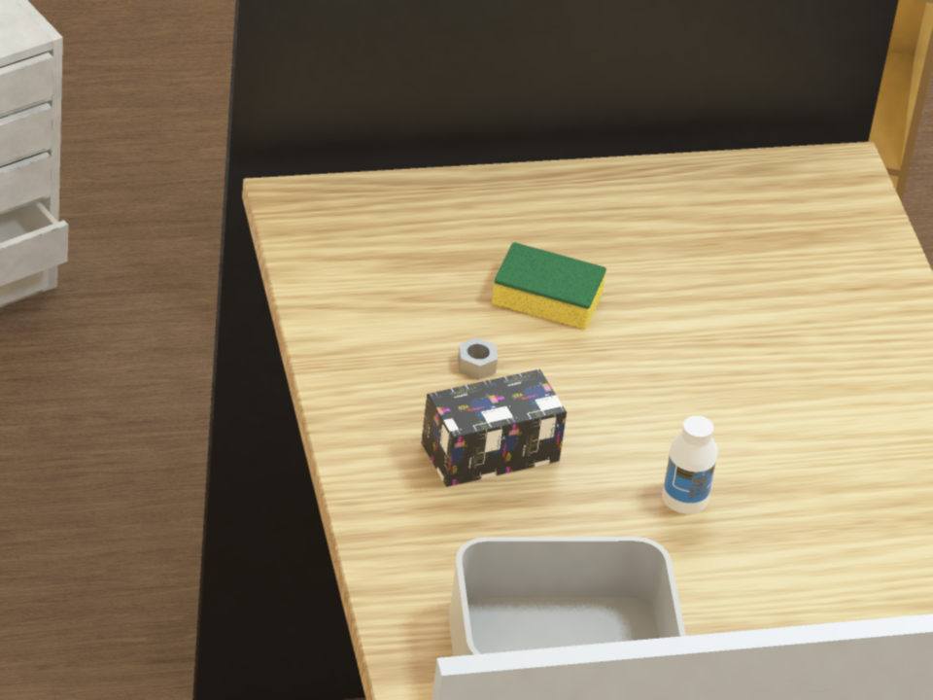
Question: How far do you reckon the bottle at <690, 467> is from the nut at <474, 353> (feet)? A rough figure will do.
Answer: around 1 ft

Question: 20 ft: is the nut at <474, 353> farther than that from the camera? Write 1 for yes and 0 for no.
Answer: 0

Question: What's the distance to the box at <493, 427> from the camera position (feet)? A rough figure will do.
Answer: around 12 ft

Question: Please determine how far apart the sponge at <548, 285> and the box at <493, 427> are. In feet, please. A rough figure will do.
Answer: around 1 ft

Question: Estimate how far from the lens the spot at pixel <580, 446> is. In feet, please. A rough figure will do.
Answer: around 12 ft

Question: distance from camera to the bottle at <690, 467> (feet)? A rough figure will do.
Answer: around 12 ft

